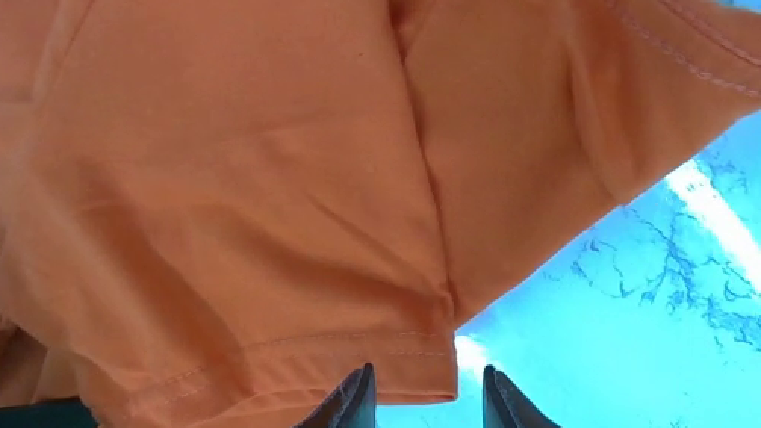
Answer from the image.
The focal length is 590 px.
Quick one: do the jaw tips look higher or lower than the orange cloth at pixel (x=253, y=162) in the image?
lower
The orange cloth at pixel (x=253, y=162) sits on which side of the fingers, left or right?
left
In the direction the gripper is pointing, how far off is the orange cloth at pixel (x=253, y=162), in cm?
approximately 7.2 centimeters
